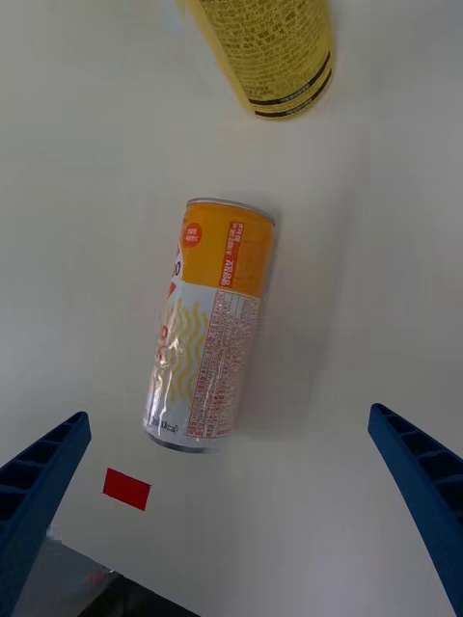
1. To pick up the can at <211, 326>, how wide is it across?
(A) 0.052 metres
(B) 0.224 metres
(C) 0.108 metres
A
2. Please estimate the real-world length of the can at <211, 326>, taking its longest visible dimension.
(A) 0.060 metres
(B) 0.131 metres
B
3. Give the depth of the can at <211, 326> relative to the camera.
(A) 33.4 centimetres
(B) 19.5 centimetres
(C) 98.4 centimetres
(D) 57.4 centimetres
B
